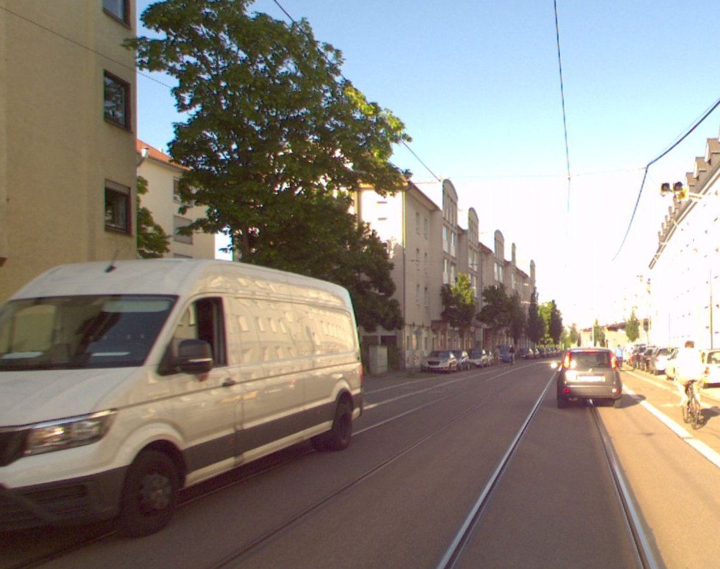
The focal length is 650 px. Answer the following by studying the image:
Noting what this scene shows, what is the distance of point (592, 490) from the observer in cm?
633

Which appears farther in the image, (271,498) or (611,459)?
(611,459)

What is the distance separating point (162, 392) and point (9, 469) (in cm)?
115

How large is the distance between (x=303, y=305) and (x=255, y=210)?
1098cm

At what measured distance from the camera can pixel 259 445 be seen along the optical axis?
776cm

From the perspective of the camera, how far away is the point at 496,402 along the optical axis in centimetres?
1726

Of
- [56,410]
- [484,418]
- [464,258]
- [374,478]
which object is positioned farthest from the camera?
[464,258]

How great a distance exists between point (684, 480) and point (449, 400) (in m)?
12.9

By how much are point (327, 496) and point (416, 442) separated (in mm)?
4058

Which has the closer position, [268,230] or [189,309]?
[189,309]

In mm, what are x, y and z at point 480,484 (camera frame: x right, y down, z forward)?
(1319, 2208, 7147)

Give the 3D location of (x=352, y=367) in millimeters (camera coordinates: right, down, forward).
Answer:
(-55, 1318, 10930)

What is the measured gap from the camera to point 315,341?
9.70 metres

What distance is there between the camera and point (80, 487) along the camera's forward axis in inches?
231

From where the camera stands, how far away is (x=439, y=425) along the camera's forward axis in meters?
12.8

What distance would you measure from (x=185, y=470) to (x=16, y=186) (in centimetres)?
1221

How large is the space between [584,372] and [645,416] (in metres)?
2.09

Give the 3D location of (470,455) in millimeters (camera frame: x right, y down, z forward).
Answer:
(1539, 2371, 9032)

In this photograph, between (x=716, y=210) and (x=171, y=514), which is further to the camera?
(x=716, y=210)

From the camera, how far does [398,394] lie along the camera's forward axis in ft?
72.3

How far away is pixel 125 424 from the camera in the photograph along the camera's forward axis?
6.19 metres

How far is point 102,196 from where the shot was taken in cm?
1902

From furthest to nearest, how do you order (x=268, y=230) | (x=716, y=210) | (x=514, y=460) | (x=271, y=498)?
(x=716, y=210) → (x=268, y=230) → (x=514, y=460) → (x=271, y=498)
